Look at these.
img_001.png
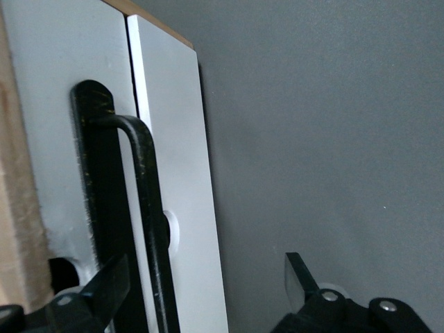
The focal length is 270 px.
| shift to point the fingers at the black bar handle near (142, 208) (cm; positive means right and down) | [-3.4, -4.2] |
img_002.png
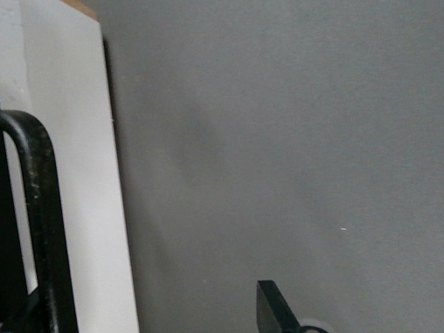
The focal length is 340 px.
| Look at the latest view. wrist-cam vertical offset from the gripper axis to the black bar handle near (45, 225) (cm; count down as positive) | -5.0 |
